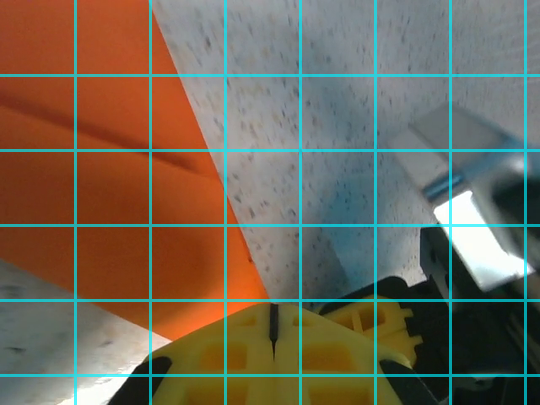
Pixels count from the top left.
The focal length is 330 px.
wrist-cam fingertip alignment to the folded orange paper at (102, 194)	left: 49 mm, up: 33 mm
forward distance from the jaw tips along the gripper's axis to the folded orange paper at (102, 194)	15 mm
